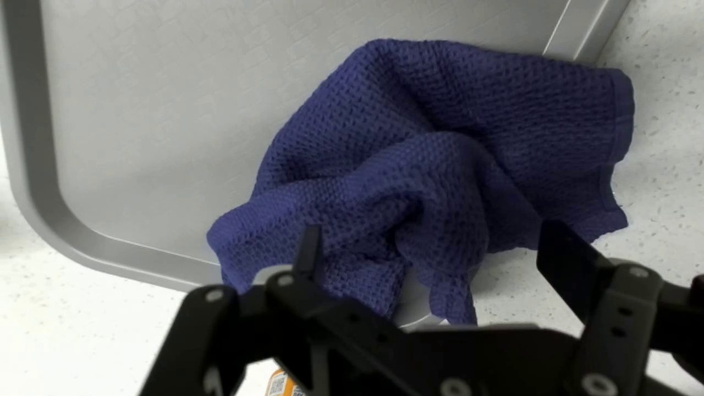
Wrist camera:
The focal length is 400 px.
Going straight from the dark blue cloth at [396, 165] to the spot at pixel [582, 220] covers 144mm.
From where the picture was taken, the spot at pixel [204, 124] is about 244mm away.
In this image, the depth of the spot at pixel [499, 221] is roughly 235mm.
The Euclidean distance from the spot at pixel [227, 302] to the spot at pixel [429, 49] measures 160mm.
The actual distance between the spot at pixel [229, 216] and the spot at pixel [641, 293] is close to 205mm.
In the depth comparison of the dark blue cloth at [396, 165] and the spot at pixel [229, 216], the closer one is the dark blue cloth at [396, 165].
